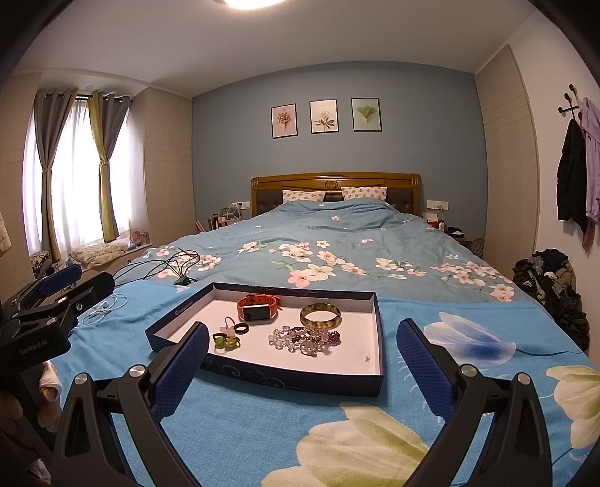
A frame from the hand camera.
Would you mind estimating how wide the orange-strapped watch @ [255, 306] is (cm)? A rough figure will do.
I'd say 7 centimetres.
nearer the camera? the shallow navy cardboard tray @ [361, 386] or the orange-strapped watch @ [255, 306]
The shallow navy cardboard tray is nearer the lens.
